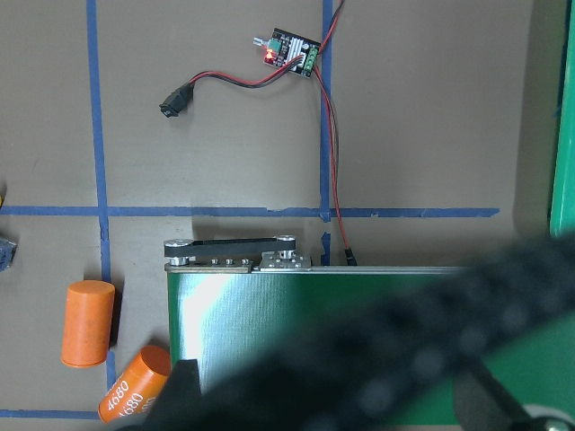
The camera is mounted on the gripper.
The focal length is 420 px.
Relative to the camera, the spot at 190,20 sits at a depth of 42.6 centimetres.
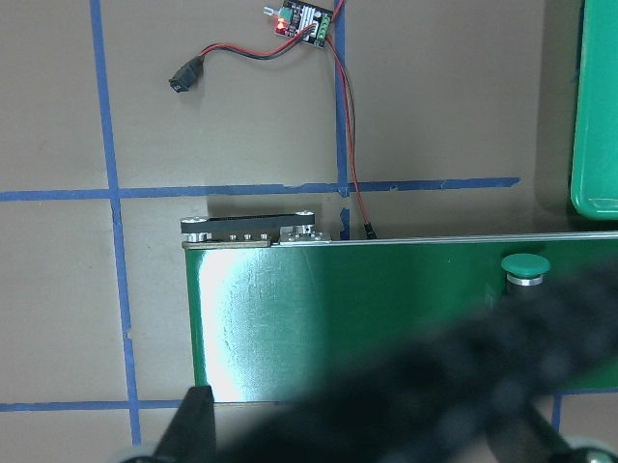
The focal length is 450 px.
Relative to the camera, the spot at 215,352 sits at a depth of 42.2 centimetres.
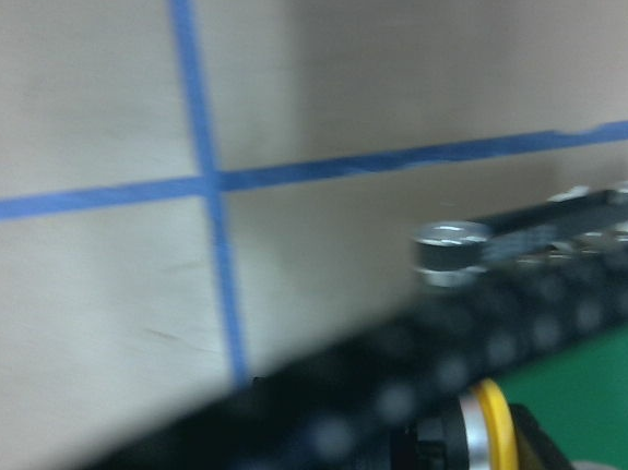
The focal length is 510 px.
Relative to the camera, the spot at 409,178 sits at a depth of 25.9 centimetres.
